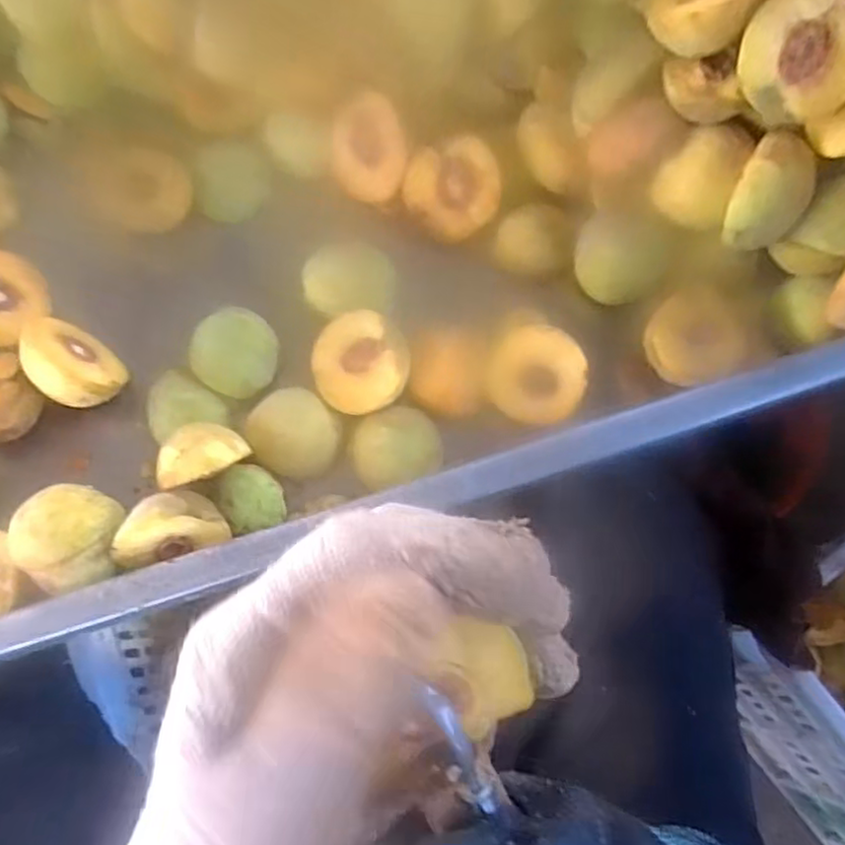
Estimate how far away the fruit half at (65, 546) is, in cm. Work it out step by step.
Edges: (10, 520), (124, 520)
True span ≈ 6.5 cm
Span in the image = 124 − 10 = 114 px
Focal length ≈ 660 px
Distance from the camera = focal length × true span / span in the image = 660 × 6.5 / 114 = 37.6 cm
